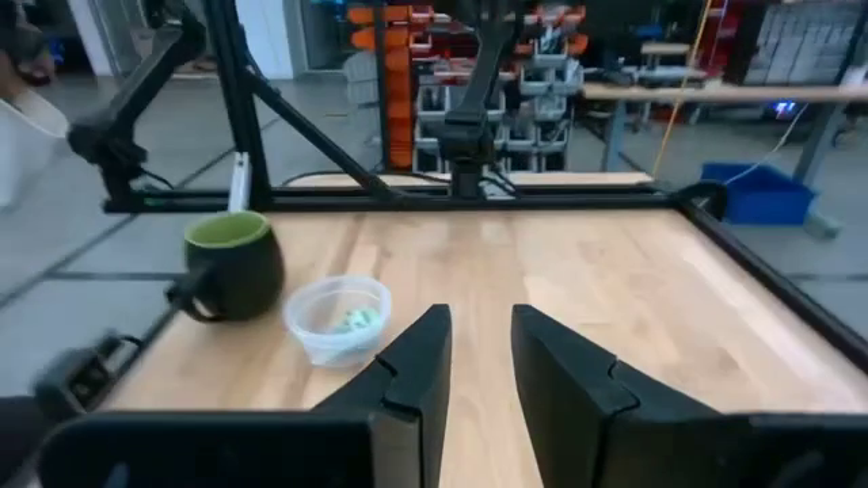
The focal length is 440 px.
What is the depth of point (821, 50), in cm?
217.9
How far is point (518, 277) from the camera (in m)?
0.576
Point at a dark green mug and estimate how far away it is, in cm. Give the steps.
Location: (227, 290)
Edges: (222, 214), (228, 319)
Span in pixels = sqrt((228 - 222)^2 + (319 - 214)^2) = 105 px
Real span: about 11.7 cm
Depth = focal length * real span / span in pixels = 440 * 11.7 / 105 = 49.0 cm
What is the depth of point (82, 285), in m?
2.069
